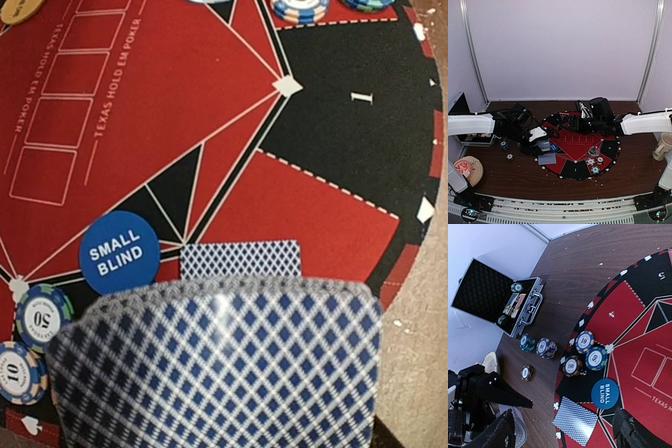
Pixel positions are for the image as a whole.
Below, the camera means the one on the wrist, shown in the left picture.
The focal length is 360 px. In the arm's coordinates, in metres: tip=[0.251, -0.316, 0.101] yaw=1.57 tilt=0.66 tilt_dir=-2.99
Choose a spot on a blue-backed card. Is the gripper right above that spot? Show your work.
Blue-backed card: pixel (214, 371)
Where the gripper would land: (238, 403)
Offset right in the image ≈ -0.001 m
Offset up in the image ≈ 0.017 m
Image right, in the arm's axes = (cos(yaw), sin(yaw)) = (cos(1.57), sin(1.57)) = (0.001, 1.000)
Image up, in the arm's axes = (-sin(yaw), cos(yaw)) = (-1.000, 0.001)
Move = offset right × image right + offset up × image up = -0.001 × (0.001, 1.000) + 0.017 × (-1.000, 0.001) = (-0.017, -0.001) m
New position = tip + move = (0.251, -0.316) + (-0.017, -0.001) = (0.234, -0.317) m
Length of the move = √((-0.017)² + (-0.001)²) = 0.017 m
Lined up (within 0.02 m)? 0.017 < 0.02, so yes
